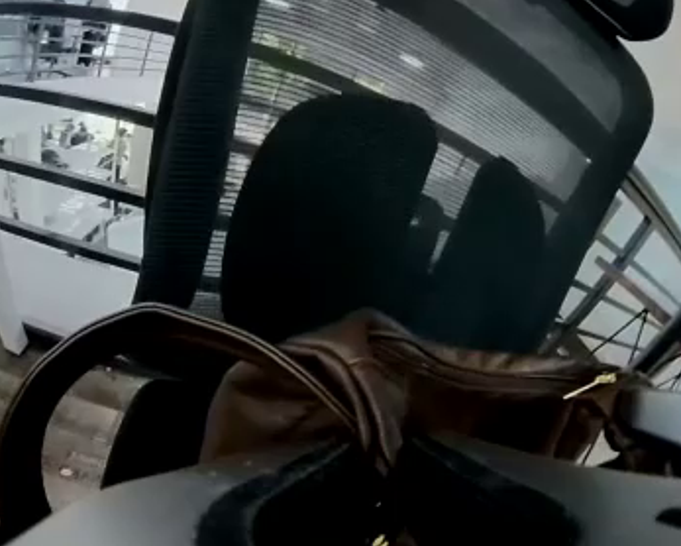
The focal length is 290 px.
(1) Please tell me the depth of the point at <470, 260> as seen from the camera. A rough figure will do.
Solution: Around 259 mm.
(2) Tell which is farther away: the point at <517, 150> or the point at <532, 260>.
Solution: The farther one is the point at <532, 260>.
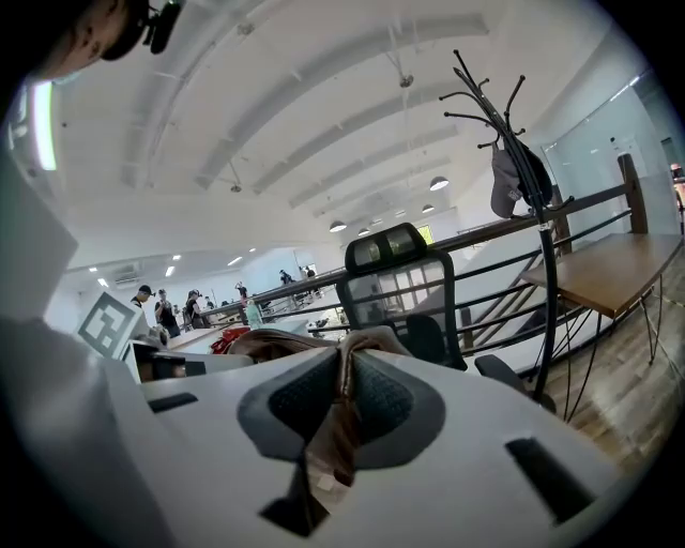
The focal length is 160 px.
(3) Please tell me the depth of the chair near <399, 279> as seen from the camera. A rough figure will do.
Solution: Around 659 mm.
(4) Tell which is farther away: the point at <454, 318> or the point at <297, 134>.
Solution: The farther one is the point at <297, 134>.
